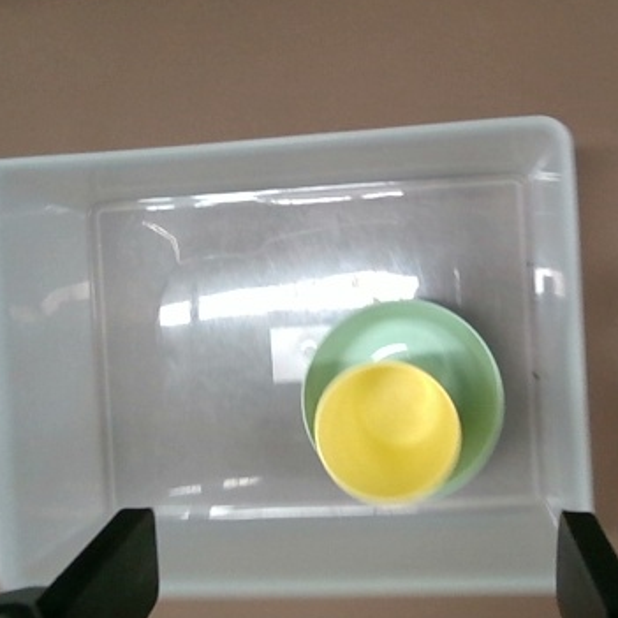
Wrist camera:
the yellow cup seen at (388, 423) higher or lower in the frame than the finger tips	higher
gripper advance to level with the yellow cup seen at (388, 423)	199 mm
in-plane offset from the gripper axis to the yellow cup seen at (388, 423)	4 mm to the right and 24 mm down
